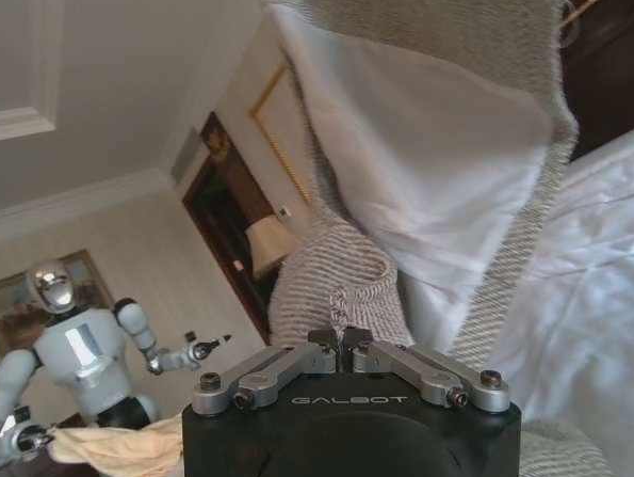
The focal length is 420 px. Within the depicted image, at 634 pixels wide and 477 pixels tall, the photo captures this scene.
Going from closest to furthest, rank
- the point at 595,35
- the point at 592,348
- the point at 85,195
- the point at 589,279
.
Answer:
the point at 592,348 → the point at 589,279 → the point at 595,35 → the point at 85,195

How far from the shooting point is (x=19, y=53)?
2193 mm

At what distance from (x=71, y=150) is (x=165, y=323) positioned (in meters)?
1.534

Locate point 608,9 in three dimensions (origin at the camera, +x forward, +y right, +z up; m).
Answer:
(1.352, 0.940, 0.738)

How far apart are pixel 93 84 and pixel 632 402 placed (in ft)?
9.614

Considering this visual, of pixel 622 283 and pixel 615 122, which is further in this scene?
pixel 615 122

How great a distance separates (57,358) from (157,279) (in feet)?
7.133

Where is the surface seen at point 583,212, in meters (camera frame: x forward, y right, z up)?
(0.776, 0.494, 0.047)

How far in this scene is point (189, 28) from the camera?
256.7cm

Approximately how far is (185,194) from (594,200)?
3.581m

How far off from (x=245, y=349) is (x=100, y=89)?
238.5 cm

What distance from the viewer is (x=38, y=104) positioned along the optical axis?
2.548 meters

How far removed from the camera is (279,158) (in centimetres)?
280.3

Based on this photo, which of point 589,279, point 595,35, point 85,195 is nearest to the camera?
point 589,279

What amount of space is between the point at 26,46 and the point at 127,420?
6.453ft

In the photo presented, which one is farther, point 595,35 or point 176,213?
point 176,213

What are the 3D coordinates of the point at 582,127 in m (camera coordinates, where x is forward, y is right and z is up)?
(1.519, 0.963, 0.402)

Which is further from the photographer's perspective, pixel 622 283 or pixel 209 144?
pixel 209 144

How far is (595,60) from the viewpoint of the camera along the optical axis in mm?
1420

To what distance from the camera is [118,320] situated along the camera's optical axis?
1.702m

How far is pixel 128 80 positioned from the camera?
8.780 feet

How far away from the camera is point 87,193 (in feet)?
11.836

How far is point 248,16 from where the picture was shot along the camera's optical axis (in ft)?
8.269
